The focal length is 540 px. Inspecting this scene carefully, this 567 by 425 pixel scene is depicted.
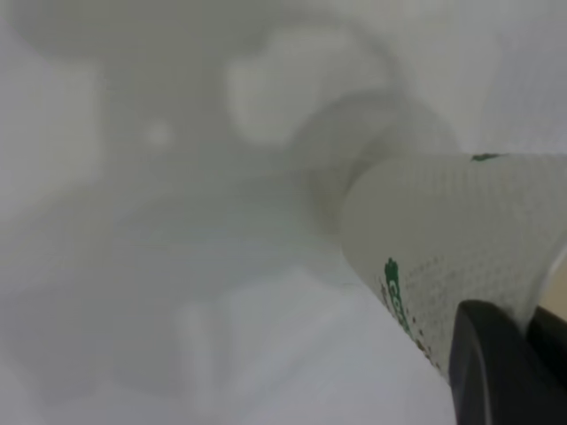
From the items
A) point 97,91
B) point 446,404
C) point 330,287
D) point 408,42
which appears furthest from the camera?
point 446,404

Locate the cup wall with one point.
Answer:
(461, 239)

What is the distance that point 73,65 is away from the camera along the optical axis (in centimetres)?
22.4

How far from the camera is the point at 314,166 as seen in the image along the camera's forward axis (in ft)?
0.844

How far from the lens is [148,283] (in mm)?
254

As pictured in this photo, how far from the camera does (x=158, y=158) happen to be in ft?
0.790

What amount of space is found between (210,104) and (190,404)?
5.87 inches

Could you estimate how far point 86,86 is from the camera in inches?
8.93

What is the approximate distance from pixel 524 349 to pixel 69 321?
208 millimetres

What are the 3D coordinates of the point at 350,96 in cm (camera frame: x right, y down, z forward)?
(2.8, -5.7, 25.2)

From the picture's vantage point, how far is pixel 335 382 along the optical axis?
0.290 meters

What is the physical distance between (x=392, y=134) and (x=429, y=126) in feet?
0.063

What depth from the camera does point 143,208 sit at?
9.63 inches

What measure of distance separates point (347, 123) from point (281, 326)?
0.349ft

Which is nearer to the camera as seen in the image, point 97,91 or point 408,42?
point 97,91

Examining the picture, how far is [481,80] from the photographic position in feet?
0.866

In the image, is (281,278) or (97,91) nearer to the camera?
(97,91)

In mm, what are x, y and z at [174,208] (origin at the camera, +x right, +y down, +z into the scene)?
(-53, -5, 248)
